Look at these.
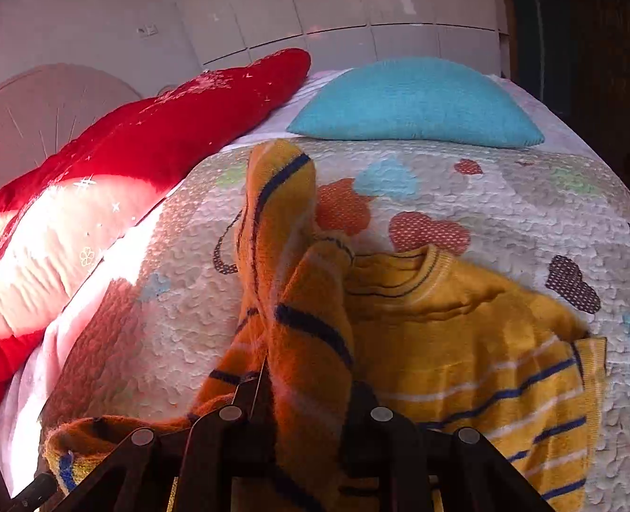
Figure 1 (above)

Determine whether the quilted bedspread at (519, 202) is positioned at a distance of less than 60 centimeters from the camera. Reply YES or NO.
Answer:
YES
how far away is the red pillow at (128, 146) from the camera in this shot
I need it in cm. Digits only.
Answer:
42.7
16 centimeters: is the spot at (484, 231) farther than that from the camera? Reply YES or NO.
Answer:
YES
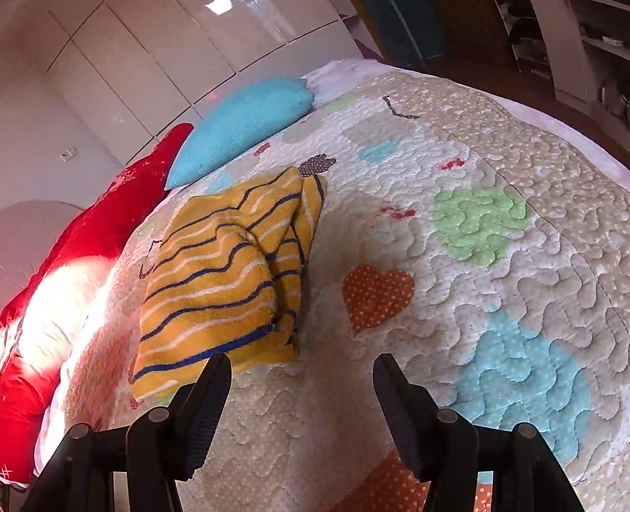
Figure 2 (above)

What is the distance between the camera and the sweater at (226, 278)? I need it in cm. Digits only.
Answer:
22.6
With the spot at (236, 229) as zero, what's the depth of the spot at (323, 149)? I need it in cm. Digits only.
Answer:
19.8
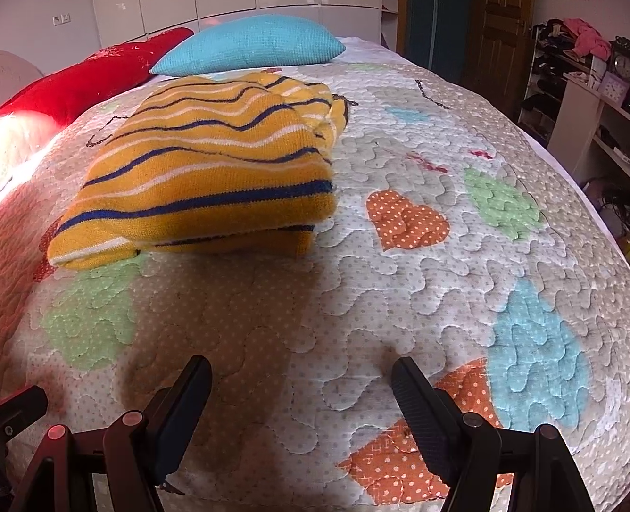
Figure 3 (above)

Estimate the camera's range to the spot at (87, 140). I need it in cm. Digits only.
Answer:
37.5
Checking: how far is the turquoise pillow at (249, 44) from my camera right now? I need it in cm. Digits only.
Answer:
49.4
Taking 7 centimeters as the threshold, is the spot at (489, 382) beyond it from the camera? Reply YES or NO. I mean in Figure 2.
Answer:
YES
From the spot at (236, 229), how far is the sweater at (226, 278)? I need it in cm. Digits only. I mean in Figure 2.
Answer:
4.2
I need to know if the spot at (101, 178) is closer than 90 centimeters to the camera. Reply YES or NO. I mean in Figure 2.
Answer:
NO
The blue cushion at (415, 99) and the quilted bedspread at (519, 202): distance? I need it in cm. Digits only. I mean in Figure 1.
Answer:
22.3
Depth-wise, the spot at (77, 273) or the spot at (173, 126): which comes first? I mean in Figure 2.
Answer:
spot at (77, 273)
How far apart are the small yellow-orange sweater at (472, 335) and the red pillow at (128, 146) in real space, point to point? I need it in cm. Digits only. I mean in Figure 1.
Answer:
58.1
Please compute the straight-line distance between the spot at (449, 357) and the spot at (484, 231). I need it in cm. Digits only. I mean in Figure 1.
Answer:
17.0
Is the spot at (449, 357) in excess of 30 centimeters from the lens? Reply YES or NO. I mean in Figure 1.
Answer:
NO
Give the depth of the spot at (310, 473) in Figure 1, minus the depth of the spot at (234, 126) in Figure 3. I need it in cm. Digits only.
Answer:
-11.6
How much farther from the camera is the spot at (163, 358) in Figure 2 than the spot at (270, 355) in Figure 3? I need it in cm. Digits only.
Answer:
8.1
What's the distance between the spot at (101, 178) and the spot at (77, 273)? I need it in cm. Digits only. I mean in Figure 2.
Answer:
178.9
